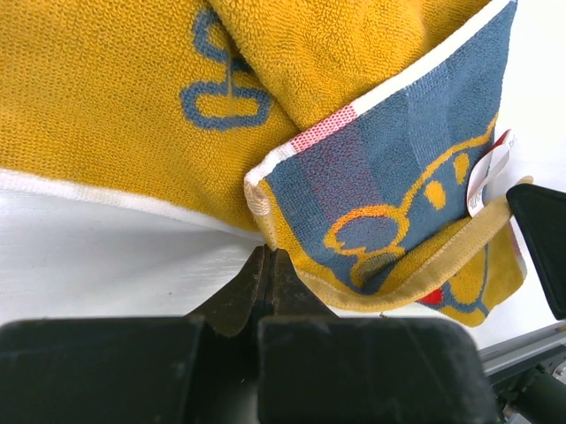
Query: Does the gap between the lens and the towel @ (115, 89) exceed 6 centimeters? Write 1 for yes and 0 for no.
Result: 1
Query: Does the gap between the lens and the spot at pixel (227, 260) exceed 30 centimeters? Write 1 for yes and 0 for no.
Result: 0
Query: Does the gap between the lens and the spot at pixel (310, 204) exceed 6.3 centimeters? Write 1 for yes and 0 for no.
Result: 1
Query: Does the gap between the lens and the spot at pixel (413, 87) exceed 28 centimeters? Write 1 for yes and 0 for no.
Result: 0
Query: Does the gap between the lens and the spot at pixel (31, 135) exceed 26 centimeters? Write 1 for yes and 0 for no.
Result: 0
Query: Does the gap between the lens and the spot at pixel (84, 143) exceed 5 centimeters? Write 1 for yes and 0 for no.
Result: 1
